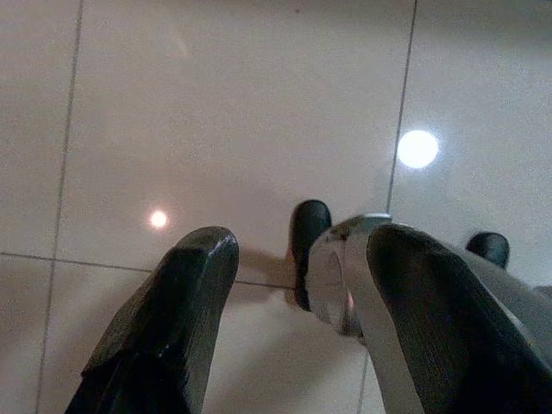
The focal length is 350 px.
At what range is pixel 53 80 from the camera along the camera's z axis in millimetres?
579

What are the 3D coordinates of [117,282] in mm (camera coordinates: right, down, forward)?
(-282, 133, 613)

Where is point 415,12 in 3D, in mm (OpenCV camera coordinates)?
(235, -335, 604)

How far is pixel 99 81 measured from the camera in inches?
22.98

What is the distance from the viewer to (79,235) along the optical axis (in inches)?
23.64

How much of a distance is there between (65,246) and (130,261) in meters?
0.113

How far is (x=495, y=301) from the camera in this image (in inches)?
2.64

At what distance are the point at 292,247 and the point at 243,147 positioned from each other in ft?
0.629

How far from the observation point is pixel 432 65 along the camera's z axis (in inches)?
24.19

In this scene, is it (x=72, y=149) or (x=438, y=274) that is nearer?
(x=438, y=274)

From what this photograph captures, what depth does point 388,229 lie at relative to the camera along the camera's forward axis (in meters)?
0.100

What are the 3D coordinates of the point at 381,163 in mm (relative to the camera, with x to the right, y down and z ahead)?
(181, -76, 622)

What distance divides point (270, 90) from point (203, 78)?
11.3 centimetres

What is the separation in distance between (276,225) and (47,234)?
1.279 feet

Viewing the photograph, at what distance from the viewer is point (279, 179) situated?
0.606 m

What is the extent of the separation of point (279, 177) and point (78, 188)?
1.123 feet

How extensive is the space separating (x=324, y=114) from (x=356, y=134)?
0.066 metres

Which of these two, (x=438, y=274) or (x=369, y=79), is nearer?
(x=438, y=274)

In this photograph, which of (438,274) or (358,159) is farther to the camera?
(358,159)

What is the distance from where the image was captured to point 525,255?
25.21 inches

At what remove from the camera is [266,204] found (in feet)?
1.994
